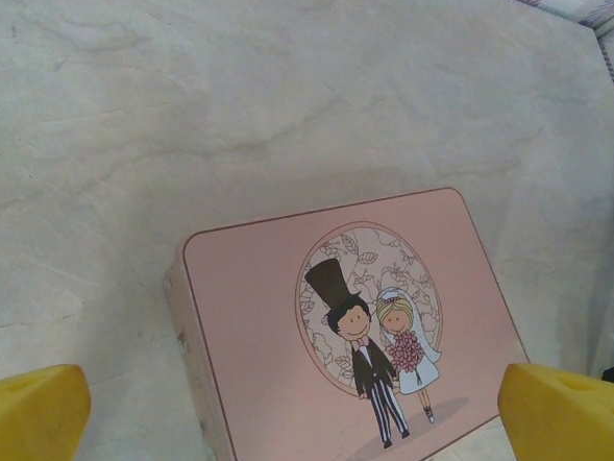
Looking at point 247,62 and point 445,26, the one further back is point 445,26.
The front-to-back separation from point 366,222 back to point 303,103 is 12.3cm.
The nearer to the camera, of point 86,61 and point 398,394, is point 398,394.
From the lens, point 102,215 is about 30.3cm away.
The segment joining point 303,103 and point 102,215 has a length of 22.6cm.
